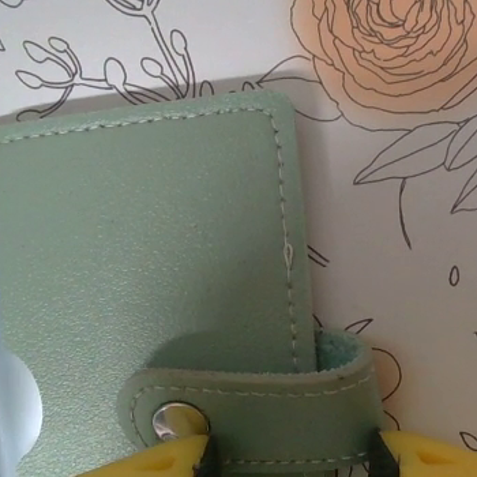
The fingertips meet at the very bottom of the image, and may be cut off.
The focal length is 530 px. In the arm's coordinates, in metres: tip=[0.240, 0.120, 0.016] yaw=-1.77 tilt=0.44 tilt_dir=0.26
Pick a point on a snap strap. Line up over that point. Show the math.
Snap strap: at (307, 420)
Going straight down, the gripper lands at: (295, 458)
Offset right in the picture ~ 0.003 m
Offset up in the picture ~ 0.009 m
Picture right, in the arm's axes = (cos(yaw), sin(yaw)) = (cos(-1.77), sin(-1.77)) = (-0.198, -0.980)
Picture up, in the arm's axes = (-sin(yaw), cos(yaw)) = (0.980, -0.198)
Move = offset right * picture right + offset up * picture up = 0.003 * (-0.198, -0.980) + 0.009 * (0.980, -0.198) = (0.008, -0.005) m
New position = tip + move = (0.240, 0.120) + (0.008, -0.005) = (0.248, 0.115) m
Distance to move = sqrt(0.008**2 + (-0.005)**2) = 0.009 m
Lined up before the move (within 0.02 m)? 0.009 < 0.02, so yes
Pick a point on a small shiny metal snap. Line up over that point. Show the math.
Small shiny metal snap: at (177, 419)
Going straight down, the gripper lands at: (295, 458)
Offset right in the picture ~ -0.019 m
Offset up in the picture ~ 0.007 m
Picture right, in the arm's axes = (cos(yaw), sin(yaw)) = (cos(-1.77), sin(-1.77)) = (-0.198, -0.980)
Picture up, in the arm's axes = (-sin(yaw), cos(yaw)) = (0.980, -0.198)
Move = offset right * picture right + offset up * picture up = -0.019 * (-0.198, -0.980) + 0.007 * (0.980, -0.198) = (0.011, 0.017) m
New position = tip + move = (0.240, 0.120) + (0.011, 0.017) = (0.251, 0.137) m
Distance to move = sqrt(0.011**2 + 0.017**2) = 0.02025 m
Lined up before the move (within 0.02 m)? 0.02025 >= 0.02, so no
